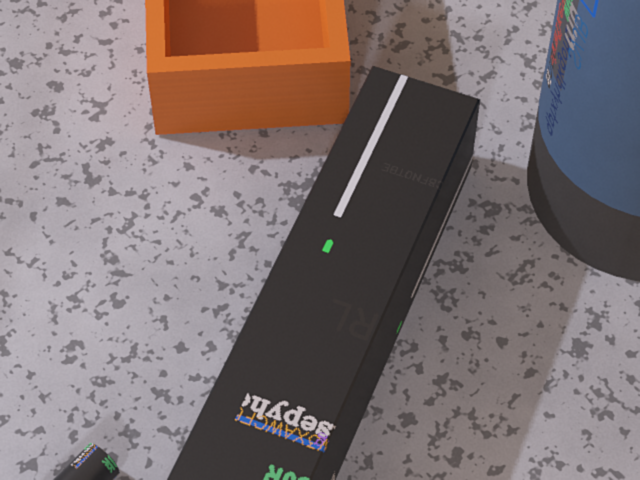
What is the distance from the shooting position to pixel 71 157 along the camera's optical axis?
0.620 meters

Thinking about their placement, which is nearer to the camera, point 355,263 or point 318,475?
point 318,475

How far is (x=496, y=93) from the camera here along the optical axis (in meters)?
0.637

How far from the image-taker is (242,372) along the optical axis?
520 millimetres

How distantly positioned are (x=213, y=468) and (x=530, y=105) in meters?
0.214

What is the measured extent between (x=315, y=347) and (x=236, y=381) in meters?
0.028

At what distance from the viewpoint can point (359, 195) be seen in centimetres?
55.8

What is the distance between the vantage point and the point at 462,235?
0.600 metres

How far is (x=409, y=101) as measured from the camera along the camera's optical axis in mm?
580

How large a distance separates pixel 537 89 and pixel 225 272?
0.147 metres

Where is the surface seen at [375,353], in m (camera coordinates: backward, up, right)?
(-0.540, -0.038, 0.018)

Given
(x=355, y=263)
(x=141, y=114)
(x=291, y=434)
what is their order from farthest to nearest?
1. (x=141, y=114)
2. (x=355, y=263)
3. (x=291, y=434)

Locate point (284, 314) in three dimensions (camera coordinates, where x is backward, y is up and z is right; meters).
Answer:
(-0.532, -0.024, -0.012)

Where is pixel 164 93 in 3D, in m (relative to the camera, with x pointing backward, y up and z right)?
(-0.604, 0.054, -0.058)

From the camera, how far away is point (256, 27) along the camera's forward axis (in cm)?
65.0

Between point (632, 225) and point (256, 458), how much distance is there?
15.8 centimetres

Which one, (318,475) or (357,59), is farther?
(357,59)

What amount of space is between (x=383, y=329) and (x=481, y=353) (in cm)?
5.0

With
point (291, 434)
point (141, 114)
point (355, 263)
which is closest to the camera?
point (291, 434)

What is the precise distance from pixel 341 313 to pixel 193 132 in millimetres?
127

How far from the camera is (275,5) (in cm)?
65.6

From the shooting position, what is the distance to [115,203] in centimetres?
60.8

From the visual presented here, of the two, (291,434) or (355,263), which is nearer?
(291,434)
